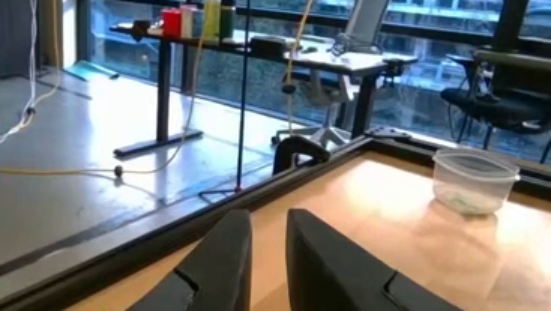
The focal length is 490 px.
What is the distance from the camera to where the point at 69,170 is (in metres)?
2.560

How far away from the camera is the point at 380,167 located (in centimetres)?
76.9

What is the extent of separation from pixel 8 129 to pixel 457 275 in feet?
10.288

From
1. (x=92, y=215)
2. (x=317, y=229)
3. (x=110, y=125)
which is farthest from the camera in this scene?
(x=110, y=125)

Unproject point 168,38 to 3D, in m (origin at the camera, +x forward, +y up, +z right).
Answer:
(2.410, 0.596, -0.546)

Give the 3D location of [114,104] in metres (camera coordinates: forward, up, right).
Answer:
(3.844, 0.419, -1.323)

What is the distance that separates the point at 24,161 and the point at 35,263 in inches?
40.56

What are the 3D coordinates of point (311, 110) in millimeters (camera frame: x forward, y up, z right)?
(3543, 324, 242)

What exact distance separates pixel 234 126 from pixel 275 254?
3.148m

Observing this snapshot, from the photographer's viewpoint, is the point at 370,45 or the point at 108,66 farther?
the point at 108,66

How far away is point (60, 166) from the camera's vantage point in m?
2.577

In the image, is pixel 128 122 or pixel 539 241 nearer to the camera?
pixel 539 241

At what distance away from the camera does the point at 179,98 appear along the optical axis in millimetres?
3801

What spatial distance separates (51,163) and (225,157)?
105.1 centimetres

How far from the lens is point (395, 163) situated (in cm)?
80.0

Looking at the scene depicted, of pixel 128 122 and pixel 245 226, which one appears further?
pixel 128 122

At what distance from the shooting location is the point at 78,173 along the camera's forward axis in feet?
8.378

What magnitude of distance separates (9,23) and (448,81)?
11.540ft

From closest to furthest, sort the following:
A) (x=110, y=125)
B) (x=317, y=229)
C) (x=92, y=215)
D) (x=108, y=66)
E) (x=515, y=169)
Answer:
(x=317, y=229), (x=515, y=169), (x=92, y=215), (x=110, y=125), (x=108, y=66)

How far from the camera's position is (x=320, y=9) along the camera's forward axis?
351.3 centimetres

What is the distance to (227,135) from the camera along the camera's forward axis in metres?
3.432

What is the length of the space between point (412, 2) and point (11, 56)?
129.89 inches

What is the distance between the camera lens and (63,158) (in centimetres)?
269.1
